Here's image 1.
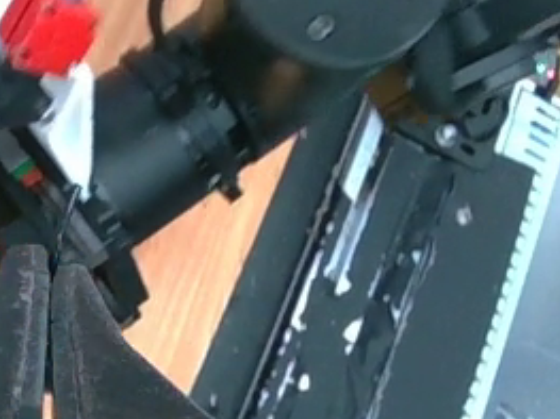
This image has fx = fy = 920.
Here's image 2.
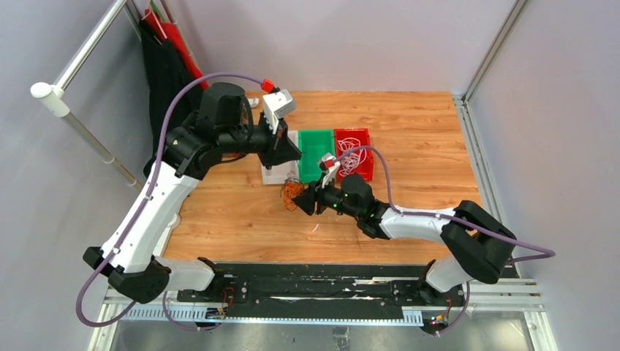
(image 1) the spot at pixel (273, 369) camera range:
54.8 centimeters
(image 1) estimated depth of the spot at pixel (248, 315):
55.0 centimeters
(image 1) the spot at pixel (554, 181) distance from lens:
65.1 centimeters
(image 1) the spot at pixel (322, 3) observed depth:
24.4 centimeters
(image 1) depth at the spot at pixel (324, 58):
24.3 centimeters
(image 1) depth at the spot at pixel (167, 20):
55.7 centimeters
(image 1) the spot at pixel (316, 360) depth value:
55.8 centimeters
